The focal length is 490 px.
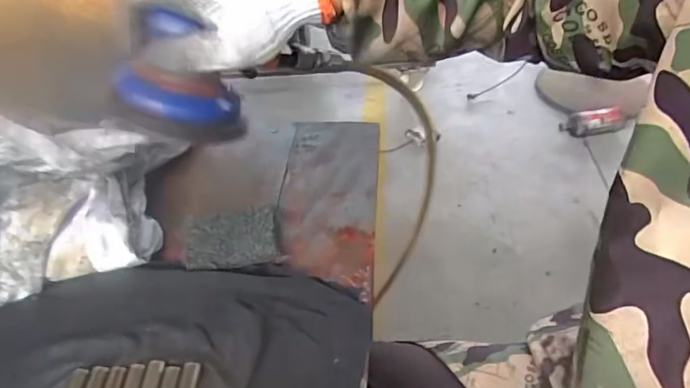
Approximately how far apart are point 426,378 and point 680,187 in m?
0.309

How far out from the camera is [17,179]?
48.1 centimetres

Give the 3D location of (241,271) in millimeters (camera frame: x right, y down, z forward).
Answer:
(-94, 70, 442)

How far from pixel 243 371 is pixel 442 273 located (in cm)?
94.9

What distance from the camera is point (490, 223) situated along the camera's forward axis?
139.8cm

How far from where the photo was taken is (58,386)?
37.2 cm

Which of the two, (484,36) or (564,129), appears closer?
(484,36)

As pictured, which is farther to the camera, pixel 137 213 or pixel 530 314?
pixel 530 314

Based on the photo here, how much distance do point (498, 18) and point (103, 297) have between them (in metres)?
0.406

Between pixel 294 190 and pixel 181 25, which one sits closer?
pixel 181 25

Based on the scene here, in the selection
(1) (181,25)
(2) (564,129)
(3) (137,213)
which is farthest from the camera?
(2) (564,129)

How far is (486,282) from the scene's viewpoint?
1.260 meters

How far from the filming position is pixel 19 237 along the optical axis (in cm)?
42.1

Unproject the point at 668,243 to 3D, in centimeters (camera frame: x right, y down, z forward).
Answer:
(15.6, 2.4, 23.6)

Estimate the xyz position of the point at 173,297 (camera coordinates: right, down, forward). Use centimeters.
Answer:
(-15.0, 9.1, 42.9)

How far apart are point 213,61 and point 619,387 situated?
315mm

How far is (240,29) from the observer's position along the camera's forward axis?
1.091ft

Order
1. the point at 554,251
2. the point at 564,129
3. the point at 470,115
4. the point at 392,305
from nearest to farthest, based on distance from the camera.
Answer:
the point at 392,305 → the point at 554,251 → the point at 564,129 → the point at 470,115

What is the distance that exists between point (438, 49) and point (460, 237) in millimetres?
1007

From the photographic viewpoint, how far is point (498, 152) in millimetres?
1623

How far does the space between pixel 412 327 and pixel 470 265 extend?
24.3 centimetres

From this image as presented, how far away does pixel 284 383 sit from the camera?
0.365 m

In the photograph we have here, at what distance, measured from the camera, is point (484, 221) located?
1401mm
